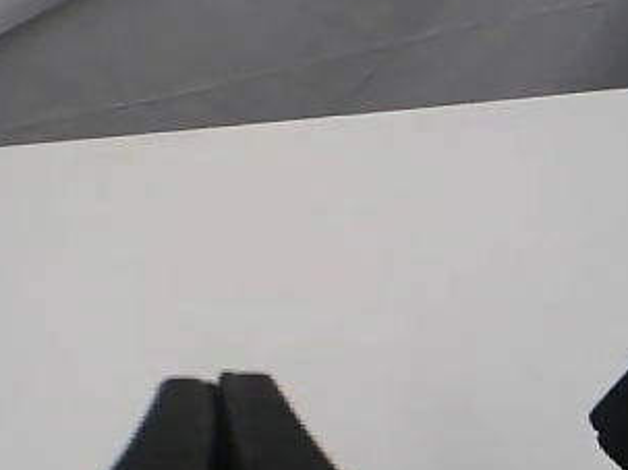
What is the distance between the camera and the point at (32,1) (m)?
~0.909m
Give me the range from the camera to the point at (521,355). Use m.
~0.464m
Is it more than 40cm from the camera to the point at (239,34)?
yes
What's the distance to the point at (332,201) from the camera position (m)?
~0.564m
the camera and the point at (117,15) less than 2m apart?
yes
